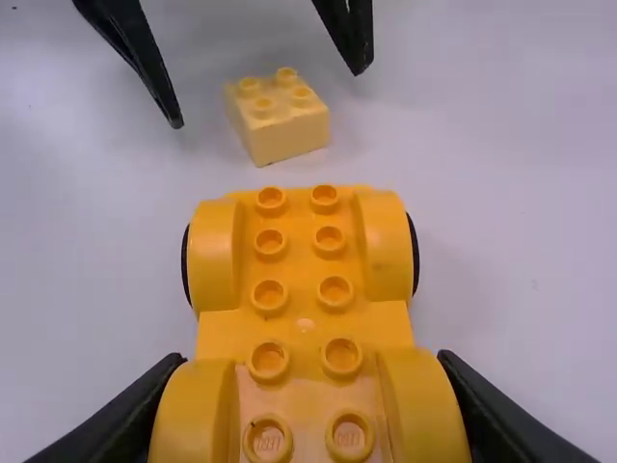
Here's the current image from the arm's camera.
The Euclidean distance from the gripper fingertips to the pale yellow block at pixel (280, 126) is 92 mm.
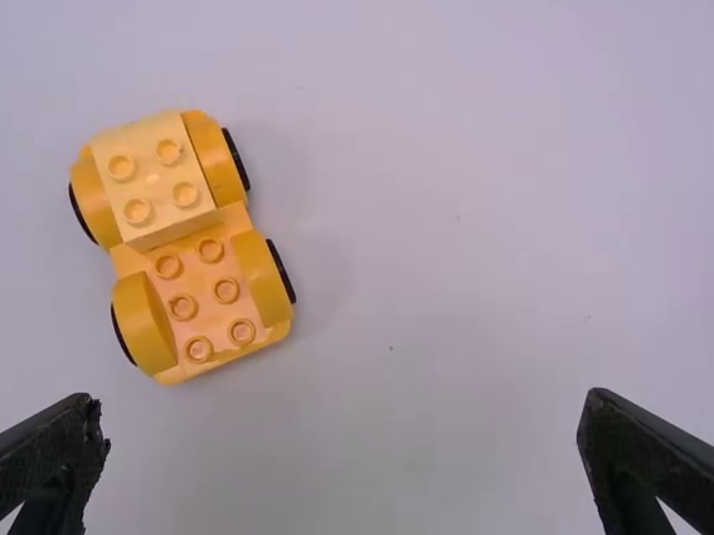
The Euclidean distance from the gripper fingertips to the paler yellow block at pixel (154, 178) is 106 mm.
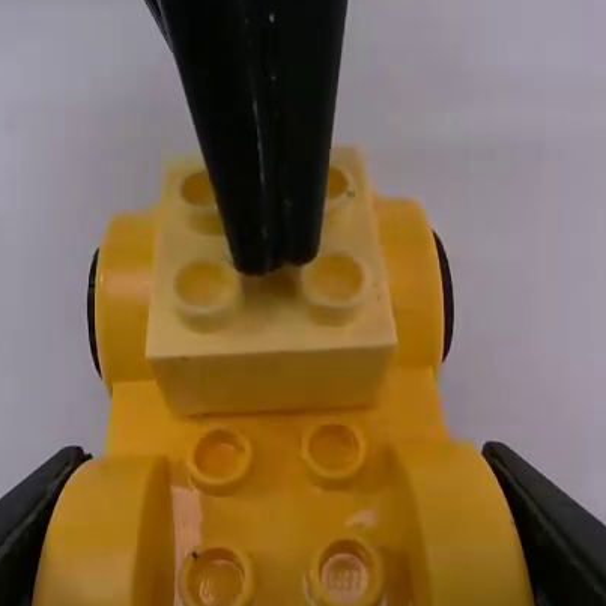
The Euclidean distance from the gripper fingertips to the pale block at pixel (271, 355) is 29 mm.
